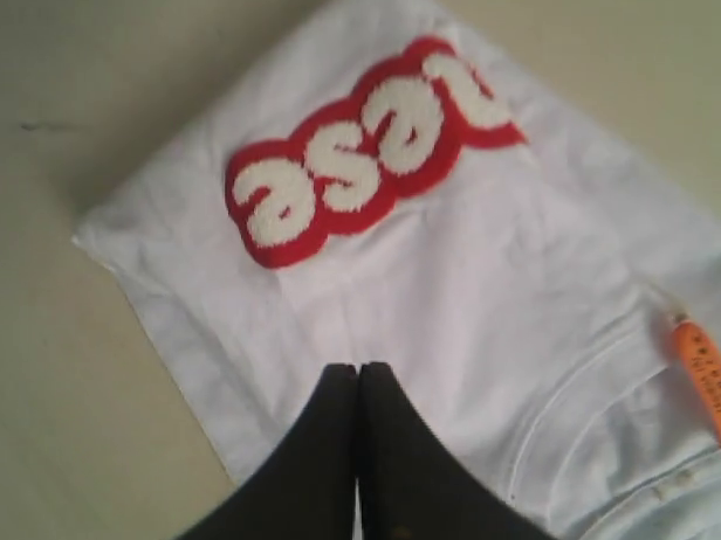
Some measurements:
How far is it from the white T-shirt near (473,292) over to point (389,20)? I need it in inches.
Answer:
The distance is about 6.1 in.
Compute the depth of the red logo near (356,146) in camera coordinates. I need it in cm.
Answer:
29.9 cm from the camera.
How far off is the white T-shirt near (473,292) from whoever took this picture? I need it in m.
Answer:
Approximately 0.275 m.
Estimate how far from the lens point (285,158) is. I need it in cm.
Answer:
Its depth is about 30.7 cm.
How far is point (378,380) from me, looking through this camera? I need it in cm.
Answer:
10.7 cm from the camera.
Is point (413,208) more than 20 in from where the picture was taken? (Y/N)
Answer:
N.
